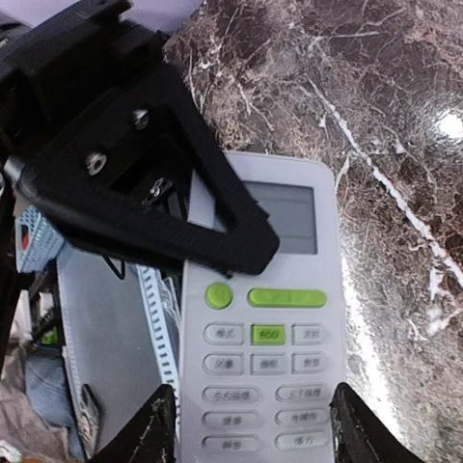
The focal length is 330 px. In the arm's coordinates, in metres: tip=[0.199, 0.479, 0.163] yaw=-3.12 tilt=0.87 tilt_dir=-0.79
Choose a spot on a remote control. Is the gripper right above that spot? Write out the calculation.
Remote control: pixel (264, 362)
Spot straight below the gripper: (253, 400)
Offset right in the picture ~ 0.001 m
Offset up in the picture ~ 0.012 m
Picture right, in the arm's axes = (cos(yaw), sin(yaw)) = (cos(-3.12), sin(-3.12)) = (-1.000, -0.022)
Picture up, in the arm's axes = (-sin(yaw), cos(yaw)) = (0.022, -1.000)
Move = offset right * picture right + offset up * picture up = 0.001 * (-1.000, -0.022) + 0.012 * (0.022, -1.000) = (-0.001, -0.012) m
Target = tip + move = (0.199, 0.479) + (-0.001, -0.012) = (0.198, 0.467) m
Distance to move = sqrt((-0.001)**2 + (-0.012)**2) = 0.012 m
Lined up (within 0.02 m)? 0.012 < 0.02, so yes
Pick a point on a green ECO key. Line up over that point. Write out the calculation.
Green ECO key: pixel (264, 335)
Spot straight below the gripper: (253, 400)
Offset right in the picture ~ -0.001 m
Offset up in the picture ~ 0.021 m
Picture right, in the arm's axes = (cos(yaw), sin(yaw)) = (cos(-3.12), sin(-3.12)) = (-1.000, -0.022)
Picture up, in the arm's axes = (-sin(yaw), cos(yaw)) = (0.022, -1.000)
Move = offset right * picture right + offset up * picture up = -0.001 * (-1.000, -0.022) + 0.021 * (0.022, -1.000) = (0.001, -0.021) m
Target = tip + move = (0.199, 0.479) + (0.001, -0.021) = (0.200, 0.458) m
Distance to move = sqrt(0.001**2 + (-0.021)**2) = 0.021 m
Lined up already (within 0.02 m)? 0.021 >= 0.02, so no
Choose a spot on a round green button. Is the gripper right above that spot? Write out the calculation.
Round green button: pixel (219, 296)
Spot straight below the gripper: (253, 400)
Offset right in the picture ~ -0.010 m
Offset up in the picture ~ 0.033 m
Picture right, in the arm's axes = (cos(yaw), sin(yaw)) = (cos(-3.12), sin(-3.12)) = (-1.000, -0.022)
Picture up, in the arm's axes = (-sin(yaw), cos(yaw)) = (0.022, -1.000)
Move = offset right * picture right + offset up * picture up = -0.010 * (-1.000, -0.022) + 0.033 * (0.022, -1.000) = (0.011, -0.033) m
Target = tip + move = (0.199, 0.479) + (0.011, -0.033) = (0.210, 0.446) m
Distance to move = sqrt(0.011**2 + (-0.033)**2) = 0.035 m
Lined up (within 0.02 m)? 0.035 >= 0.02, so no
